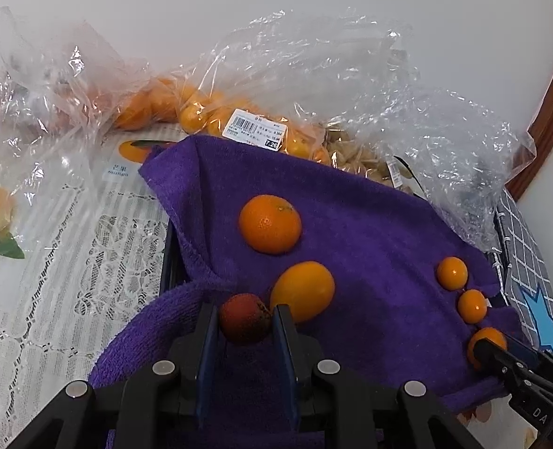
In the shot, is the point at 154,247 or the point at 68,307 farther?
the point at 154,247

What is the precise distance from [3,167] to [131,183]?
0.10 meters

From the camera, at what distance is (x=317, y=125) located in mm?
317

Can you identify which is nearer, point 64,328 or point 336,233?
point 64,328

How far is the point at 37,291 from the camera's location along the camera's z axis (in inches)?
4.45

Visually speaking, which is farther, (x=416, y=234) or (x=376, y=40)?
(x=416, y=234)

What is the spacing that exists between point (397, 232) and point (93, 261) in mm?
274

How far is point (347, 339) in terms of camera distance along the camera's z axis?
0.17 metres

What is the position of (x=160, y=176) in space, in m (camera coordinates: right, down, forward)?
(-0.076, -0.032, 0.179)

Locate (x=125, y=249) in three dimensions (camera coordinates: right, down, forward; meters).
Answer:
(-0.091, 0.015, 0.158)

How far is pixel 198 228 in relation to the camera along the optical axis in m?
0.16

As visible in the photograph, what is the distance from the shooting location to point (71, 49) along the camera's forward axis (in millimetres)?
157

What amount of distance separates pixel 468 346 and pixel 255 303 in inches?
8.56

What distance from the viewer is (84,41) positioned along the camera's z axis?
0.17 m

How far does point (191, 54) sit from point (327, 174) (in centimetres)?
23.0

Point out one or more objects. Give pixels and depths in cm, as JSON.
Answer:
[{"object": "purple towel", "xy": [366, 242], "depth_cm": 25.1}, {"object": "small red fruit", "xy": [243, 319], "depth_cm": 10.7}]

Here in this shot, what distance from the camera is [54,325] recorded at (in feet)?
0.35

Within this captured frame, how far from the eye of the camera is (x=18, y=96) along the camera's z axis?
0.447 feet
